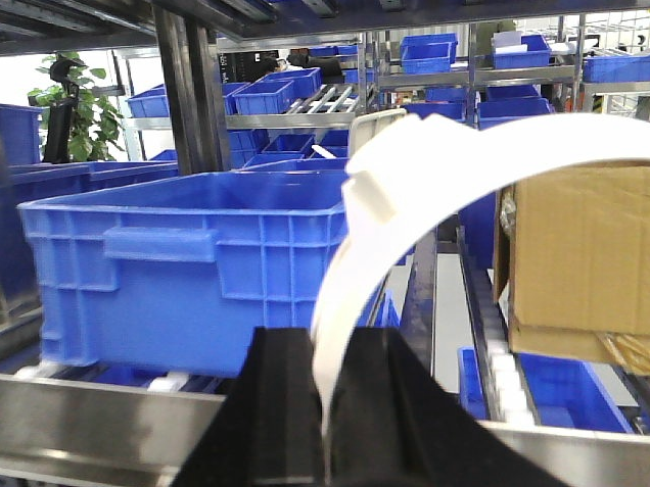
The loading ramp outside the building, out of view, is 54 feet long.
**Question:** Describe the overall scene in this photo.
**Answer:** Plastic bins sit on metal racks and roller tracks in what looks like a storage or work area. A brown cardboard box is on the right, and a curved white shape sweeps across the foreground above a dark, blurry object. Some greenery shows at the upper left.

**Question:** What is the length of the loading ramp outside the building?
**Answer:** The loading ramp is 54 feet long.

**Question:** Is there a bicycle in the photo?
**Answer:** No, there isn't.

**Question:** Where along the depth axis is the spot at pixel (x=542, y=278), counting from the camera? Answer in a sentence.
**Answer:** The z-distance from the camera to the spot at pixel (x=542, y=278) is 50.0 cm.

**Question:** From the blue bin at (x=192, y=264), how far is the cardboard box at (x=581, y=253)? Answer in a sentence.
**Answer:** Measured point to point, the blue bin at (x=192, y=264) and the cardboard box at (x=581, y=253) are 36.3 cm apart.

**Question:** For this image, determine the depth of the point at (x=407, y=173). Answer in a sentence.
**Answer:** From the viewpoint of this photo, the point at (x=407, y=173) is 10.7 cm away.

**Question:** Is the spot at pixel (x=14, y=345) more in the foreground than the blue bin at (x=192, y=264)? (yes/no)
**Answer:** no

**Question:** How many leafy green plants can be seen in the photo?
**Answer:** There is one leafy green plant.

